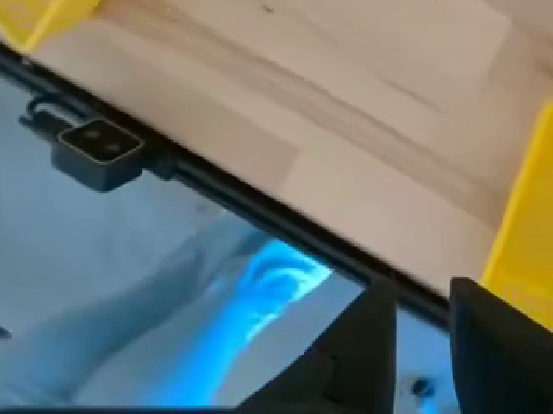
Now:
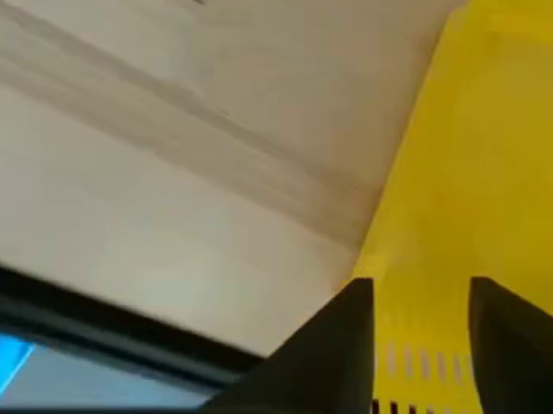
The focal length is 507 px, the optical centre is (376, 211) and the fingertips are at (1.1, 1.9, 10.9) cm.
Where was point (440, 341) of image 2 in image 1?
[552, 289]
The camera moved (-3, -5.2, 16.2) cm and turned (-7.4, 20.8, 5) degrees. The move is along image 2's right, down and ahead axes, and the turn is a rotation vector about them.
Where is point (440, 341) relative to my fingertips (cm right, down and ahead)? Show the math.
Same point in image 1: (552, 289)
Lens distortion: small
With the camera's turn undone = (552, 289) rotated by (7.4, -20.8, -5) degrees = (363, 213)
Parallax in y = 213 - 341 = -128 px
Pixels from centre = 213 - 211 = 2 px
Depth = (focal length * move down - pixels from centre * move ahead) / parallax = (507 * (-5.2) - 2 * 16.2) / (-128) = (-2636.4 - 32.4) / (-128) = -2668.8 / (-128) = 20.9 cm
Right of the camera = (x - centre x) * depth / focal length = (440 - 376) * 20.9 / 507 = 2.6 cm
Down from the camera = (y - centre y) * depth / focal length = (341 - 211) * 20.9 / 507 = 5.4 cm
Offset = (right, down, depth) - fingertips = (2.6, 5.4, 20.9) - (1.1, 1.9, 10.9) = (1.5, 3.5, 10.0) cm
If I closed now, would that point be between the fingertips? no
